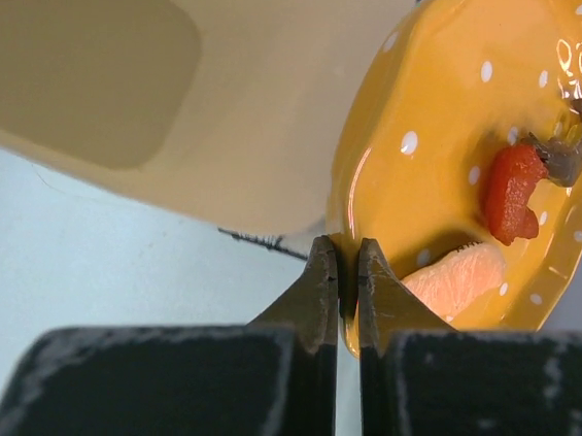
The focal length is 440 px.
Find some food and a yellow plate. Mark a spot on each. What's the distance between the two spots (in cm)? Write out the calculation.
Food: at (519, 170), depth ~ 18.6 cm
Yellow plate: at (504, 46), depth ~ 17.4 cm
Difference in the image plane ~ 4.9 cm
Depth difference = 18.6 - 17.4 = 1.2 cm
Distance = sqrt(difference in the image plane**2 + depth difference**2) = sqrt(4.9**2 + 1.2**2) = 5.0 cm
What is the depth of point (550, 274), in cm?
24.9
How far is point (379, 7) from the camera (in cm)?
25.9
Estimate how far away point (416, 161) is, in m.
0.163
